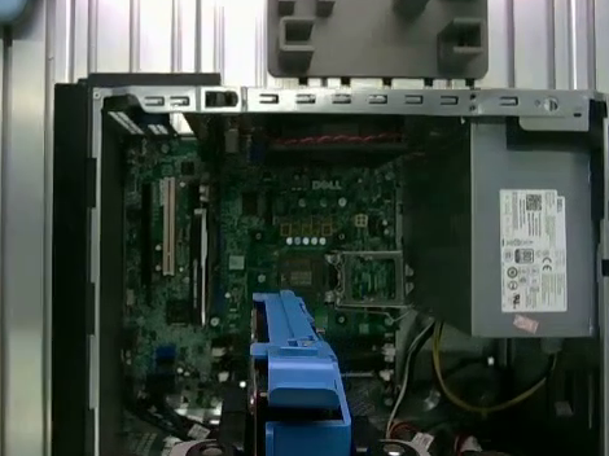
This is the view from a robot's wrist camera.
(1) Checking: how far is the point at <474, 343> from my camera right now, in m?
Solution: 0.492 metres
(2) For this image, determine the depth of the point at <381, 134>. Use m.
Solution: 0.328 metres
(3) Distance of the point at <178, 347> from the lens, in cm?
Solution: 45.2 centimetres
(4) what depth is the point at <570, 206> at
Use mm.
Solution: 343 millimetres
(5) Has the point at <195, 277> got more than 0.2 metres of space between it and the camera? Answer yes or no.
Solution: yes
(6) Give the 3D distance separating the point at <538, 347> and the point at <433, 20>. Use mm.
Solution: 307 millimetres
